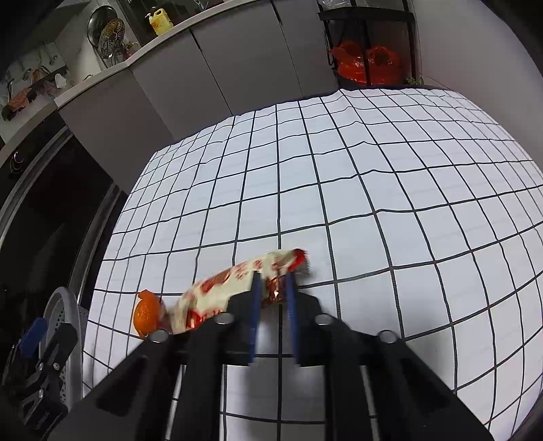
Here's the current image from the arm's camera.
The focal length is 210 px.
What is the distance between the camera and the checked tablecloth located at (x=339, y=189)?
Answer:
I'd estimate 175 mm.
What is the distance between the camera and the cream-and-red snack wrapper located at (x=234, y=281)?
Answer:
I'd estimate 121 mm.
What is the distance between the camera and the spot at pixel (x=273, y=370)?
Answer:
I'd estimate 113 mm.
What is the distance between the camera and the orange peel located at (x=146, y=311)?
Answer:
I'd estimate 144 mm.
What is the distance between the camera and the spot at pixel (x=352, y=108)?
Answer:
I'd estimate 245 mm.
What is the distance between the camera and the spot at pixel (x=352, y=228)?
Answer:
I'd estimate 149 mm.
